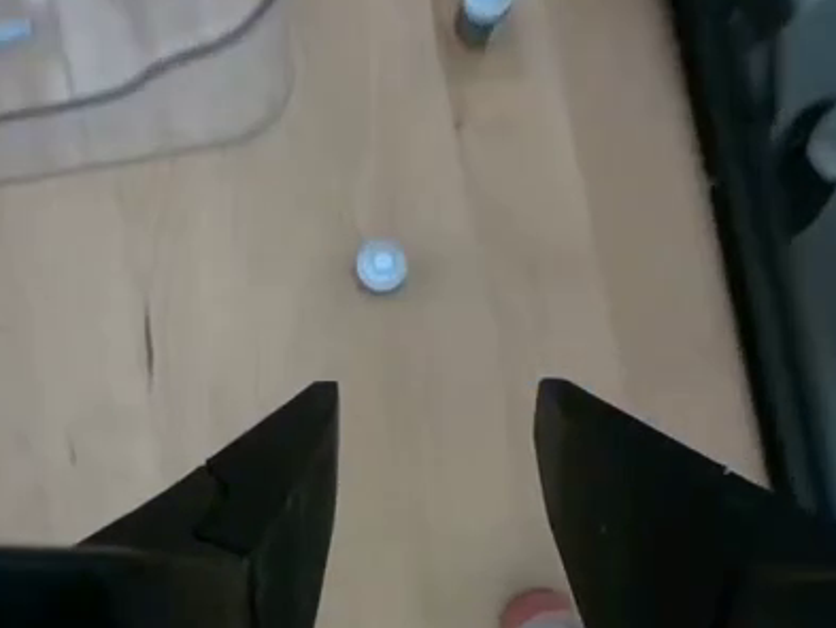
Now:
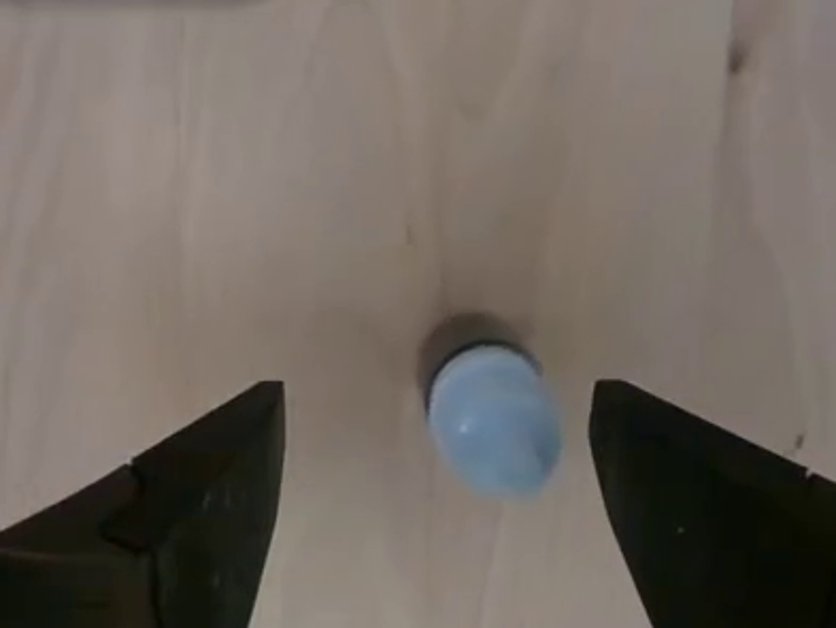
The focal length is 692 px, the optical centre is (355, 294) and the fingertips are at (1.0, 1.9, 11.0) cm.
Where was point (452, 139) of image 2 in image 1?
[348, 175]
